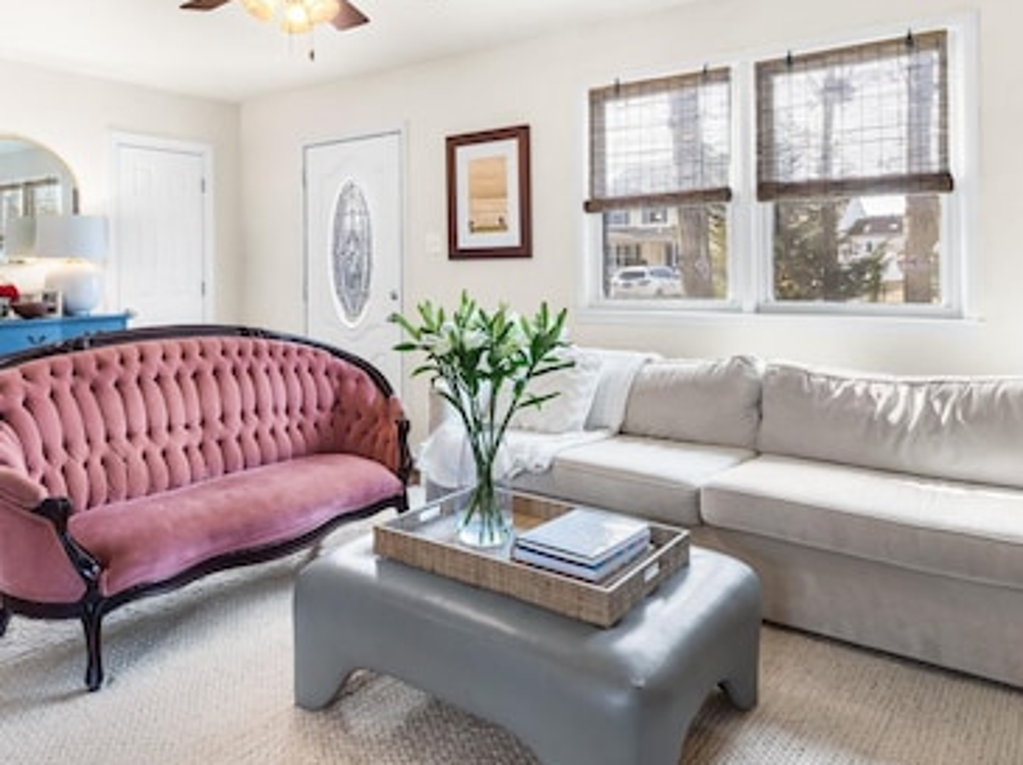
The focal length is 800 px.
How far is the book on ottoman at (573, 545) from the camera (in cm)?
200.2
